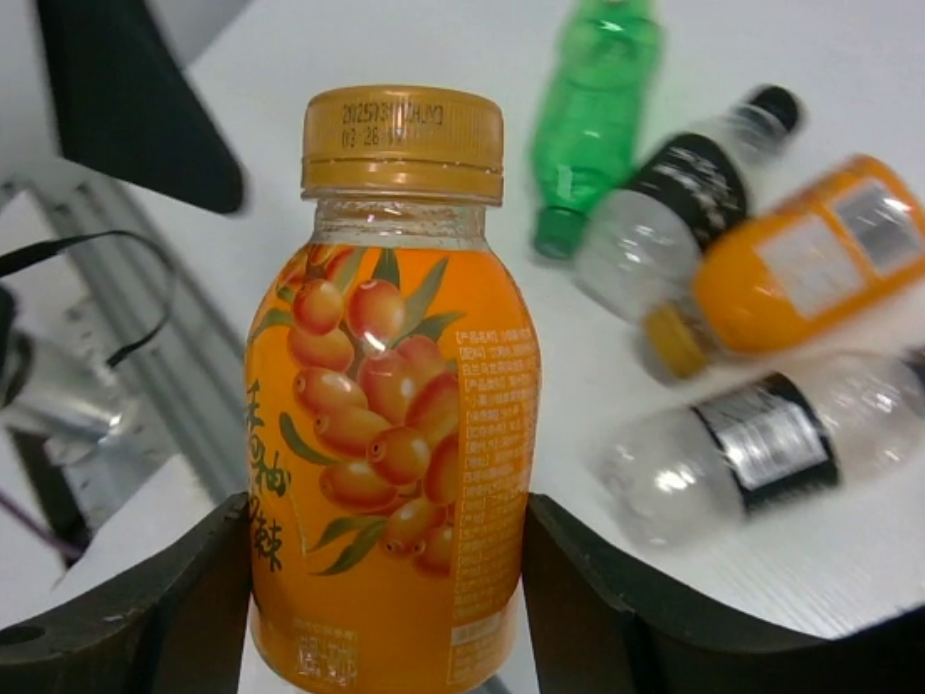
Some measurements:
To get the black cap located at (774,99) out of the picture by the shortest sideways route, do I slide it right or left?
Answer: Right
Looking from the bottom of the picture upward, is the orange bottle located at (841,244) seen earlier than the black cap located at (774,99)?
Answer: Yes
